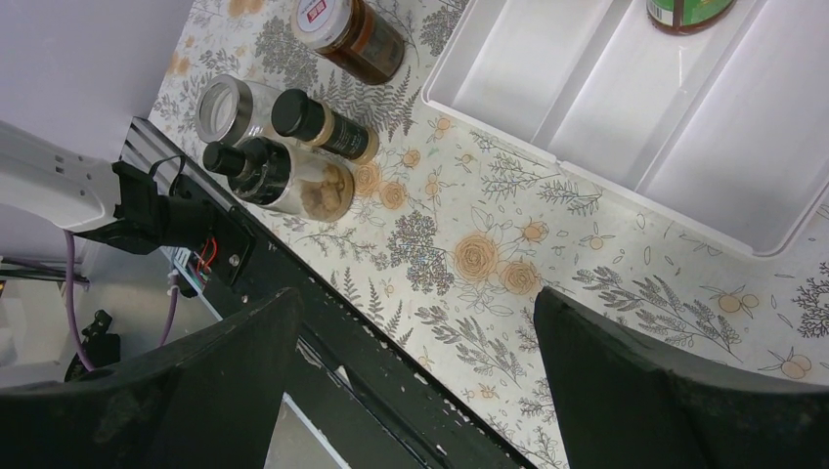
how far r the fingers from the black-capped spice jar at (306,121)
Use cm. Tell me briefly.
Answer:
24.5 cm.
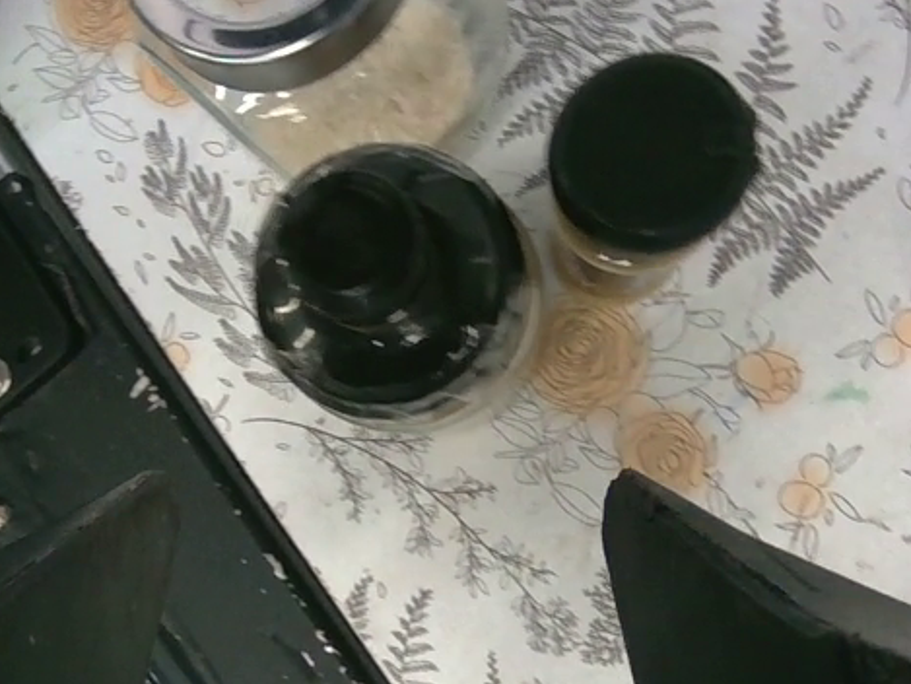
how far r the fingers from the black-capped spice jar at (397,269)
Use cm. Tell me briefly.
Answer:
4.0 cm.
